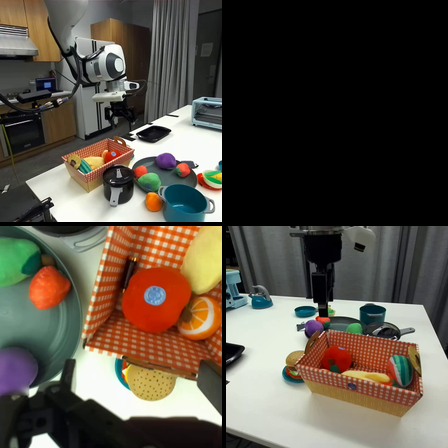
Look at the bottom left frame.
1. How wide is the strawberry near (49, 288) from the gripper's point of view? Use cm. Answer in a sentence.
The width across the strawberry near (49, 288) works out to 4.6 cm.
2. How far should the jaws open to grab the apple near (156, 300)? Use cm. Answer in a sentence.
In reality, the apple near (156, 300) is 6.9 cm wide.
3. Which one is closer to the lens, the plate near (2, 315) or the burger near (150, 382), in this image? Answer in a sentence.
Comparing how far the plate near (2, 315) and the burger near (150, 382) are from the camera, the nearer is the burger.
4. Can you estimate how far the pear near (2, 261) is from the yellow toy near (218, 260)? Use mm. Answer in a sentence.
The vector from the yellow toy near (218, 260) to the pear near (2, 261) has a length of 248 mm.
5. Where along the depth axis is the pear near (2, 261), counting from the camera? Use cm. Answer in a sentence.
The z-distance from the camera to the pear near (2, 261) is 27.0 cm.
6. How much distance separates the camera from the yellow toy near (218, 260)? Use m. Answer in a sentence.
From where the picture was taken, the yellow toy near (218, 260) is about 0.250 m away.
